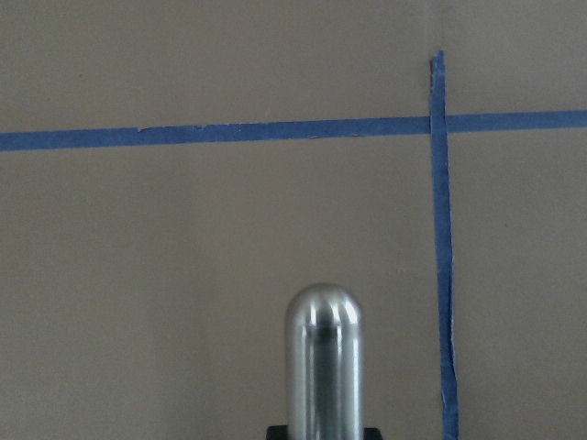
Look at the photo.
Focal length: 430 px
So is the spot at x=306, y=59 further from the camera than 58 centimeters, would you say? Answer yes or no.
no
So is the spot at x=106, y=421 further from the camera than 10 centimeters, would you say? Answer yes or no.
yes
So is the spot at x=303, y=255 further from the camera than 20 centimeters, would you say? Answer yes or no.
yes
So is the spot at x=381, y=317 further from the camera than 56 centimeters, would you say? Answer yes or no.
no
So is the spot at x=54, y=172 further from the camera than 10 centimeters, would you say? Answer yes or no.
yes
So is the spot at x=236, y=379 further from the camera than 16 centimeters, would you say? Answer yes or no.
yes
